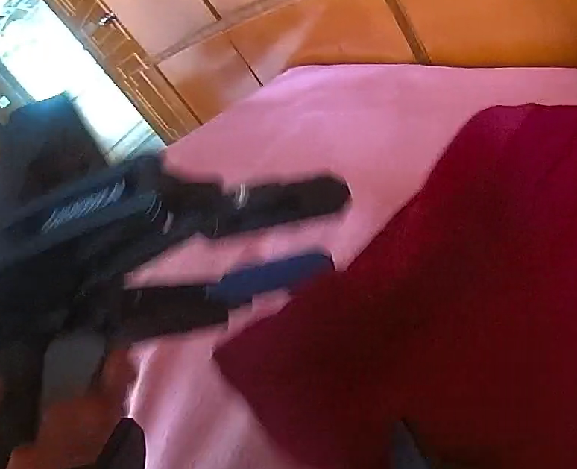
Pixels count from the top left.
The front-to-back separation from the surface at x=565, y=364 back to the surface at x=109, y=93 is three hundred forty-two centimetres.
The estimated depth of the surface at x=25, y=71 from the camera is three hundred twenty-five centimetres.
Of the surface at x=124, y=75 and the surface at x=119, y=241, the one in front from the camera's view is the surface at x=119, y=241.
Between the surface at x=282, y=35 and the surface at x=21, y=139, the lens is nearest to the surface at x=21, y=139.
